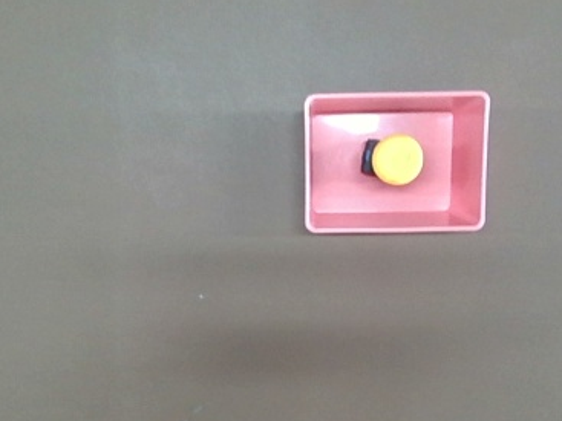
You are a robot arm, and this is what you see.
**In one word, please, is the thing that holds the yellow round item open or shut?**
Open

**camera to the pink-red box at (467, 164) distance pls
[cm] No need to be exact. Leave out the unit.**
51

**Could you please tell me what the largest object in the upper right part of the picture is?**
A pink rectangular box

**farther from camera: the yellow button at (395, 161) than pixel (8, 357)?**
no

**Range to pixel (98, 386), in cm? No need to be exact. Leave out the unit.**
57

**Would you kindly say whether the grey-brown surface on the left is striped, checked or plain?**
Mostly plain

